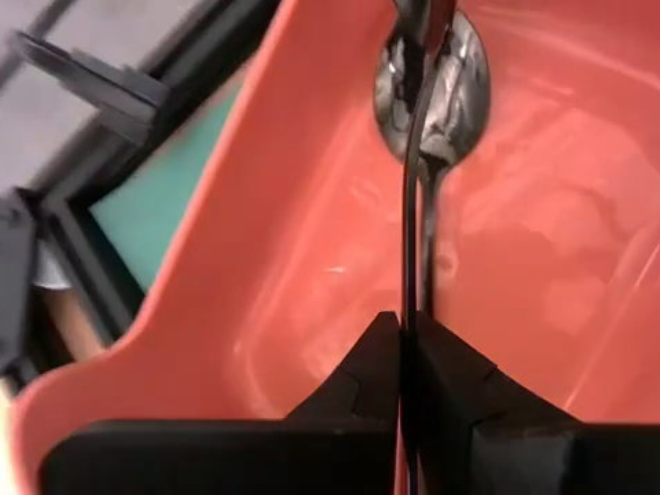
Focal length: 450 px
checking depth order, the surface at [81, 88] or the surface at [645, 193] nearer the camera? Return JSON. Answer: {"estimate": "surface at [645, 193]"}
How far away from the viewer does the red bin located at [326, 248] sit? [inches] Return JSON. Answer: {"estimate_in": 6.6}
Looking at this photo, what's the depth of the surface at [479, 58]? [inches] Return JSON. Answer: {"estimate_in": 5.5}
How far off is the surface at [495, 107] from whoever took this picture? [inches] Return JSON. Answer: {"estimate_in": 5.9}
